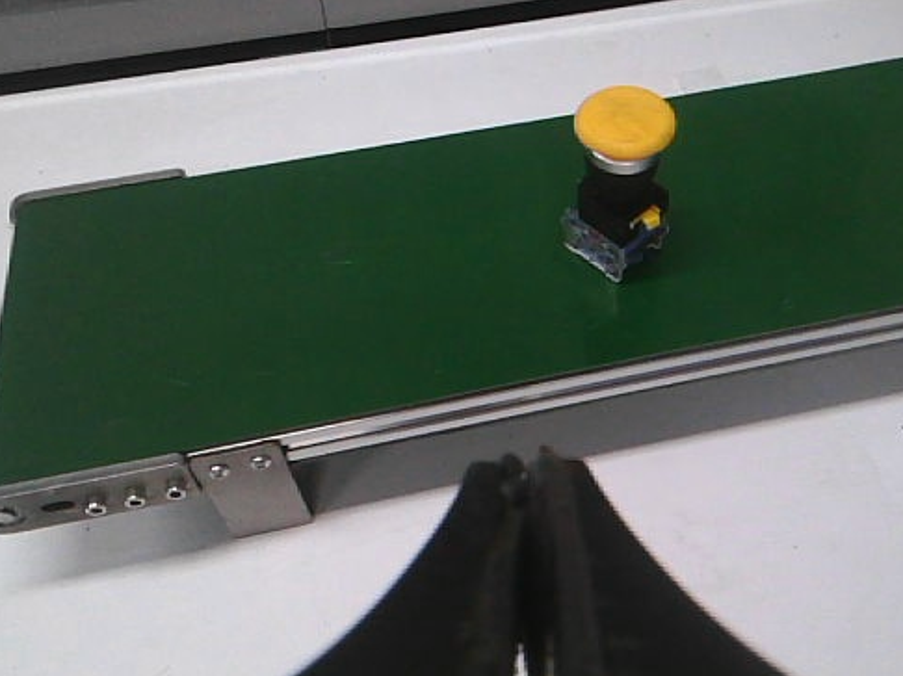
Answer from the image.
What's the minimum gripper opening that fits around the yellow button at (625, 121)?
3.7 centimetres
